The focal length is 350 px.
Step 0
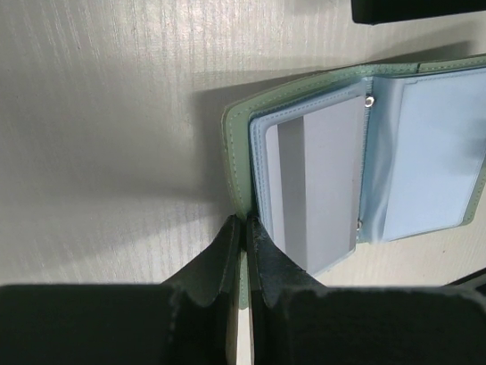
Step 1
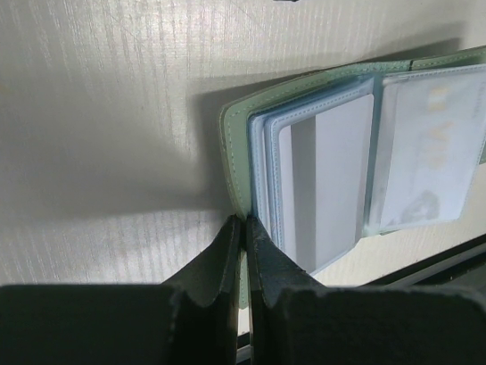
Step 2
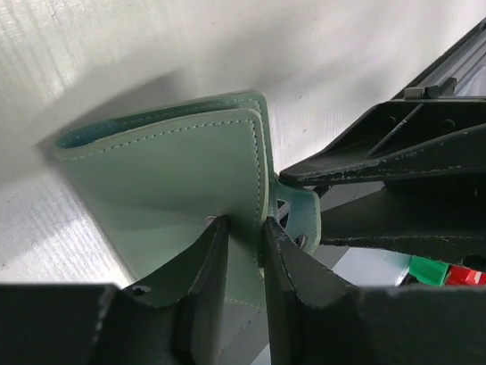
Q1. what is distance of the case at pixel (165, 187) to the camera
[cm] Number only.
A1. 13.8

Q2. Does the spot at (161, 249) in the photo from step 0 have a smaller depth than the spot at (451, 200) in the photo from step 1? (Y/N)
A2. Y.

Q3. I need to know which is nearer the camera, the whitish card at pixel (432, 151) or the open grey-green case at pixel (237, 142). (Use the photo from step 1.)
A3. open grey-green case

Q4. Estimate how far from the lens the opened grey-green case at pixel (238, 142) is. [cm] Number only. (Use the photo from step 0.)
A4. 12.8

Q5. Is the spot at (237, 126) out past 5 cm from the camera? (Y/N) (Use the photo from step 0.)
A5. Y.

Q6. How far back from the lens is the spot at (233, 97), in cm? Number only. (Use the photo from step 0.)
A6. 13.7

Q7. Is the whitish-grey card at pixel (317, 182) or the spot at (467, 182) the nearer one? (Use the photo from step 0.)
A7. whitish-grey card at pixel (317, 182)

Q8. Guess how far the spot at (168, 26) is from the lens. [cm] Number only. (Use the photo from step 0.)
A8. 11.6

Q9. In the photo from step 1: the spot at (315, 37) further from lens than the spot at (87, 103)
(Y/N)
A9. Y.

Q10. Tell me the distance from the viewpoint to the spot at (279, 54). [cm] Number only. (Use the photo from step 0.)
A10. 13.6

